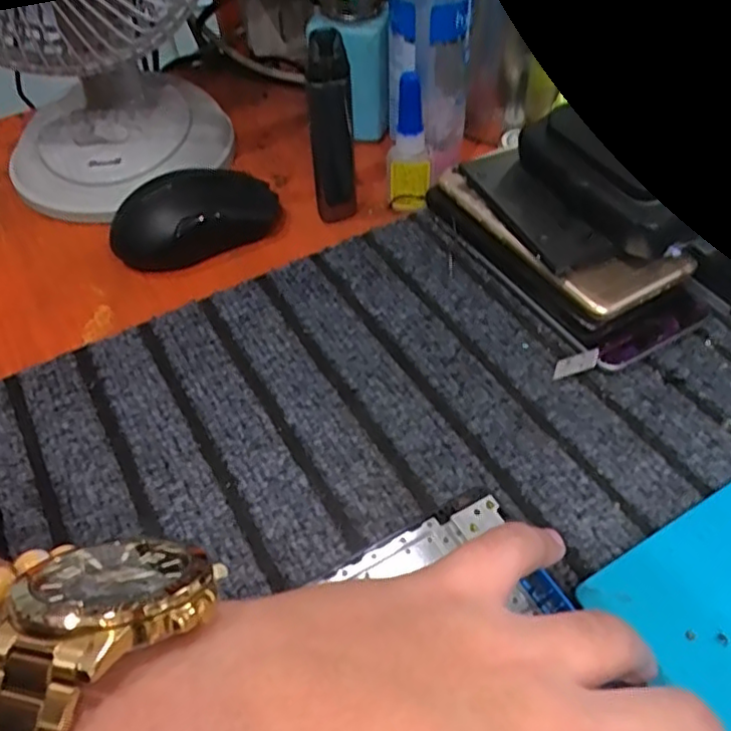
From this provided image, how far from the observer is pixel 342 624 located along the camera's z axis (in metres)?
0.151

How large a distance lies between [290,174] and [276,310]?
0.158 metres

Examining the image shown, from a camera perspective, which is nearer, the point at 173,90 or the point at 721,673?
the point at 721,673

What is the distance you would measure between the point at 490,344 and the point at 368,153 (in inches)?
8.64

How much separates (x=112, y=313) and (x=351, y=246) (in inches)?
5.82

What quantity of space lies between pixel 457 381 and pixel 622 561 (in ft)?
0.370

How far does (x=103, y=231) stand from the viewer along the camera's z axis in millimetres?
424

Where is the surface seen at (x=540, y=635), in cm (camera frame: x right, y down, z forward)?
(4.6, 7.0, 17.0)

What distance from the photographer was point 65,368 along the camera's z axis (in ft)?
1.136

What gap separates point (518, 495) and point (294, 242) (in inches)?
8.84

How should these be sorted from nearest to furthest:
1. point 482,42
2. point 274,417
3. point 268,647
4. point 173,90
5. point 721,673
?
point 268,647
point 721,673
point 274,417
point 482,42
point 173,90

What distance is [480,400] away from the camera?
319 millimetres

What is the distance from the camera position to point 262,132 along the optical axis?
1.713ft

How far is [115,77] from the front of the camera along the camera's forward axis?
454 millimetres

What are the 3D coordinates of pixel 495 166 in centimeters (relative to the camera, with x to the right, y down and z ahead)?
(7.8, -12.0, 39.2)

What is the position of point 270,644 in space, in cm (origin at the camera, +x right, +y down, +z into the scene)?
(-2.0, 6.0, 13.9)

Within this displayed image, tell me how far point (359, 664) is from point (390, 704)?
1.1 centimetres

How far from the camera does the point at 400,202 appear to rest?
0.425 metres

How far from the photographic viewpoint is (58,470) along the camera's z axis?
0.301m

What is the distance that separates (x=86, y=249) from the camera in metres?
0.417

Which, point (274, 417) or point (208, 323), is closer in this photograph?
point (274, 417)

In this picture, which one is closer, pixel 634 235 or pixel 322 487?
pixel 322 487

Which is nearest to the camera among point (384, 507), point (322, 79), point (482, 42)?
point (384, 507)
